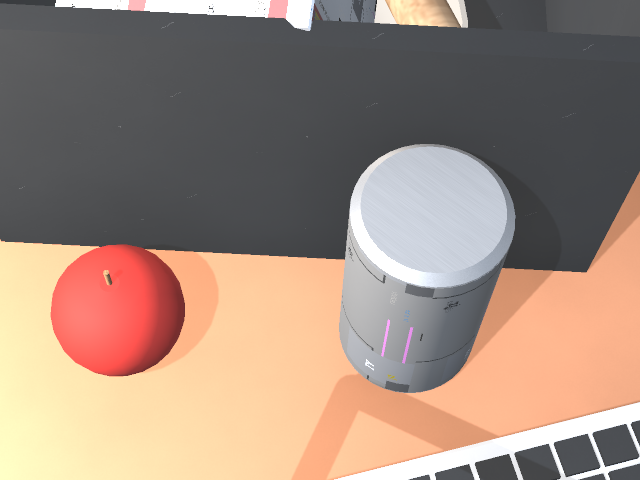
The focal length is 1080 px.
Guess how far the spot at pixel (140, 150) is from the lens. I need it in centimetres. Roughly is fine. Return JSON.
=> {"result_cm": 47}
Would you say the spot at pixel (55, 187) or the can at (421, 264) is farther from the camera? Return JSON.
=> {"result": "spot at pixel (55, 187)"}
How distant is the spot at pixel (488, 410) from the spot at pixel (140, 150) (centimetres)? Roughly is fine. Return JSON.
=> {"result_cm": 20}
